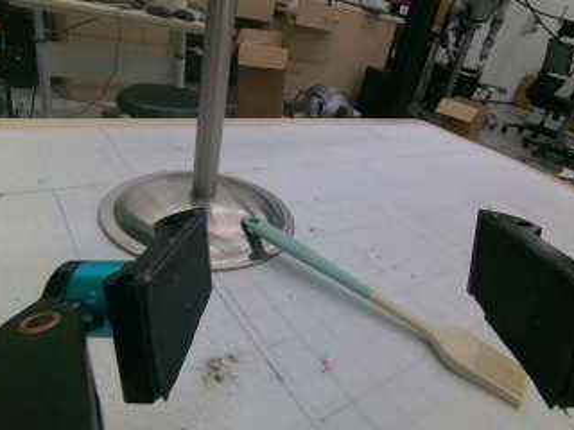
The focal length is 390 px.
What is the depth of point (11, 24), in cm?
220.6
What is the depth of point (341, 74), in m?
3.405
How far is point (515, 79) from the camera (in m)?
4.532
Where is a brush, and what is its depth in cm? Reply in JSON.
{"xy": [390, 310], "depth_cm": 25.2}
